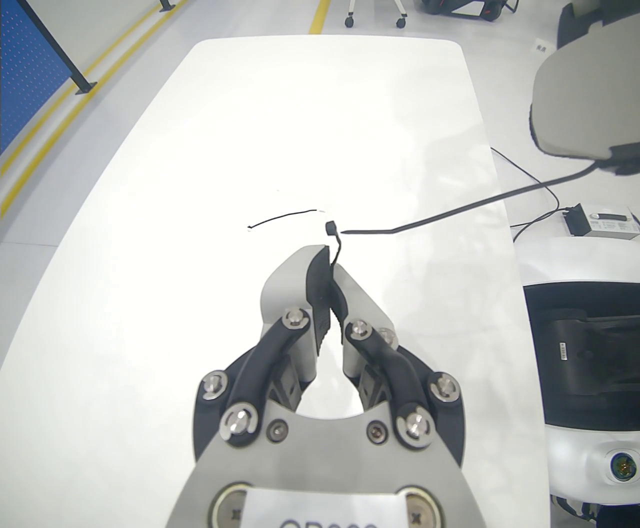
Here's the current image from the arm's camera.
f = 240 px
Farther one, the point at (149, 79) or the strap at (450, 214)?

point at (149, 79)

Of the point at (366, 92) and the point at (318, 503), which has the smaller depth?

point at (318, 503)

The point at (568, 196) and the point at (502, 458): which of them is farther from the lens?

point at (568, 196)

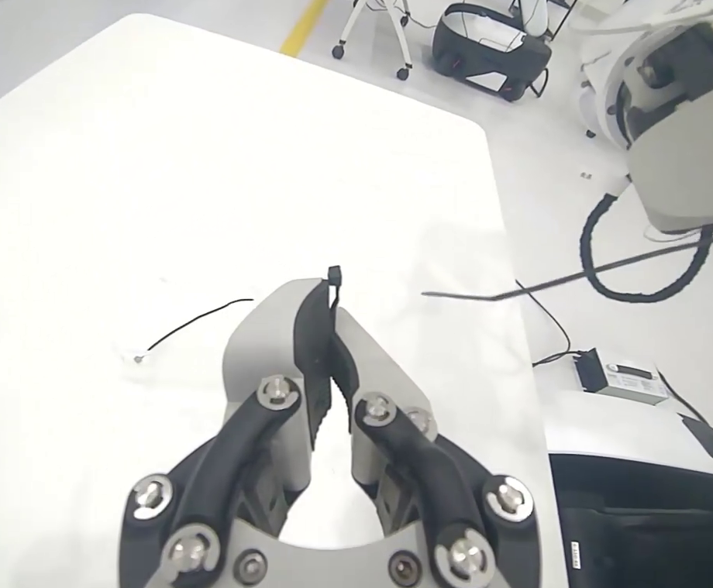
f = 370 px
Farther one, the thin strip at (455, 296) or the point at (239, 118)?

point at (239, 118)

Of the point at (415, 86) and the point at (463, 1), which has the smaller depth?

point at (415, 86)

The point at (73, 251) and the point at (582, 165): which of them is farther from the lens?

point at (582, 165)

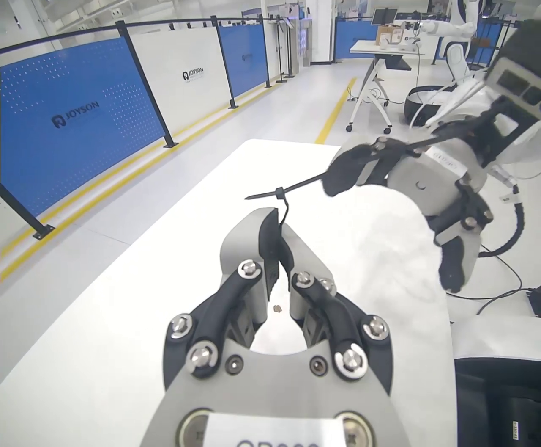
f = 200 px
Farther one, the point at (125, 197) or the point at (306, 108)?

point at (306, 108)

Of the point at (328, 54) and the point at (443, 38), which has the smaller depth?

point at (443, 38)

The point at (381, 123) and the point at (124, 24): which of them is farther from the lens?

point at (381, 123)

